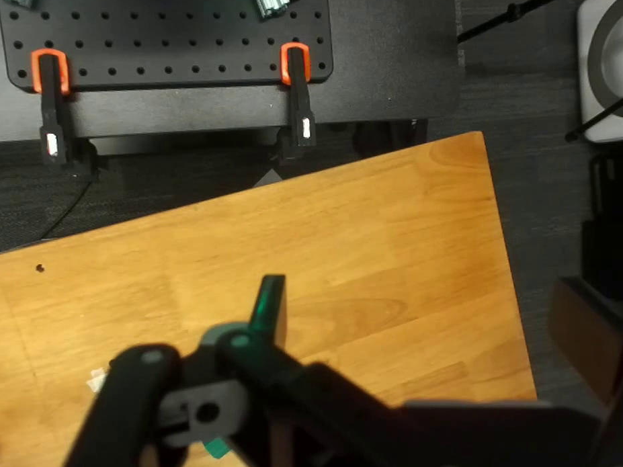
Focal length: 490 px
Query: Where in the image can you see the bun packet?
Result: not in view
